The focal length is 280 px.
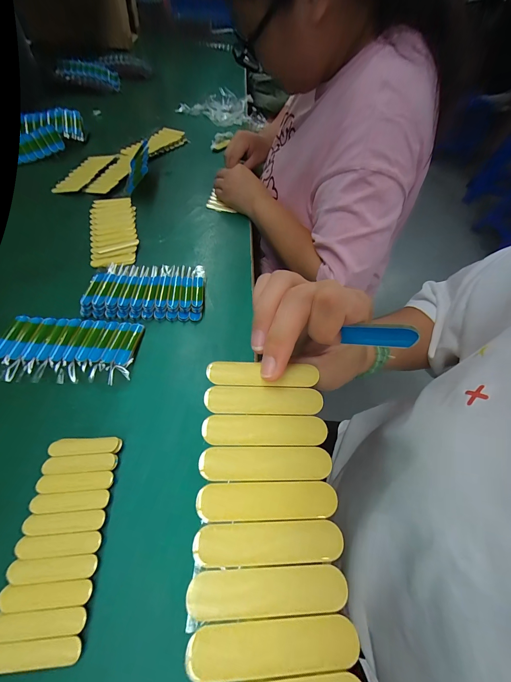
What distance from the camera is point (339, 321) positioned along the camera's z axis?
5.68 inches

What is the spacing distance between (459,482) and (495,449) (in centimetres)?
2.9

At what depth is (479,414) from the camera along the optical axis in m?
0.172

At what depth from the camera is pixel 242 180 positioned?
479 mm

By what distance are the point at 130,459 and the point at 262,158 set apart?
23.46 inches

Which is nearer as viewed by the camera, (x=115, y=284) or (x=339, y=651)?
(x=339, y=651)

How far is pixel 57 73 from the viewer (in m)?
0.776

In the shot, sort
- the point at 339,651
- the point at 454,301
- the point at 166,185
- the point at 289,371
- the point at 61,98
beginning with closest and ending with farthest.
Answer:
the point at 339,651 < the point at 289,371 < the point at 454,301 < the point at 166,185 < the point at 61,98

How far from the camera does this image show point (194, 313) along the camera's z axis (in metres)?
0.369

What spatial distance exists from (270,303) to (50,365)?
11.48 inches

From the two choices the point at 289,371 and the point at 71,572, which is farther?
the point at 71,572

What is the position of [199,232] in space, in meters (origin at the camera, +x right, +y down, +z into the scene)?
(-0.098, -0.191, 0.487)

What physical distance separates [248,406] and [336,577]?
79 millimetres

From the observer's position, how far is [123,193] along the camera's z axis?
527 millimetres

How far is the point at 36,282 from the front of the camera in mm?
402

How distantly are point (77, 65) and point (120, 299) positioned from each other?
90.0 centimetres

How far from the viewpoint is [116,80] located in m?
0.827

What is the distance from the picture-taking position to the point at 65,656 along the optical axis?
19.2cm

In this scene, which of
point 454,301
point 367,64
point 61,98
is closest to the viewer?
point 454,301

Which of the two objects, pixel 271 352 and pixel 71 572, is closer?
pixel 271 352

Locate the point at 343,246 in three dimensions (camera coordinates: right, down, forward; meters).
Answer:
(0.121, -0.130, 0.384)

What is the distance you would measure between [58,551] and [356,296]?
298 millimetres

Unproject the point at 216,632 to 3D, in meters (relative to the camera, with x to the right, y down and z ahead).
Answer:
(-0.014, 0.107, 0.101)
